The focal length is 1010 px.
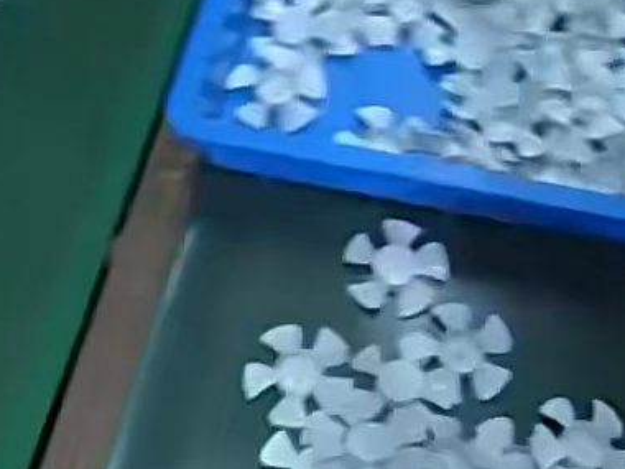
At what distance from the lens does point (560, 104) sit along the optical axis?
746 mm

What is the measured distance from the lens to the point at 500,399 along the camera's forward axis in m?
0.692

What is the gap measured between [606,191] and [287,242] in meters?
0.240

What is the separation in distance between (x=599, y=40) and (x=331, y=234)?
10.45 inches

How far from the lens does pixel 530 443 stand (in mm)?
673

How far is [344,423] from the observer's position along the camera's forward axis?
2.213ft

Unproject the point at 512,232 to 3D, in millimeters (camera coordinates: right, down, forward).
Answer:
(149, -1, 737)

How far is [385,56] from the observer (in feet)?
2.703

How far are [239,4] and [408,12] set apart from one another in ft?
0.451

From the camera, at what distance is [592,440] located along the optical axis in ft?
2.215

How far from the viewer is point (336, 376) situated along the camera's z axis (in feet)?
2.301

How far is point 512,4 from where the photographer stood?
0.790 m

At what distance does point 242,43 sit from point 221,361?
10.56 inches

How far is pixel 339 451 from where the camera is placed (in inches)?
26.07

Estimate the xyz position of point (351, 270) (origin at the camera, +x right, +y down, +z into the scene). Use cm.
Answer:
(3.0, 2.6, 73.5)

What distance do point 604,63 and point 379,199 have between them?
220mm

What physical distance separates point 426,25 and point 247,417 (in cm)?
34.4

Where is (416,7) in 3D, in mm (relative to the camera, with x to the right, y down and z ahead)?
(87, -186, 820)
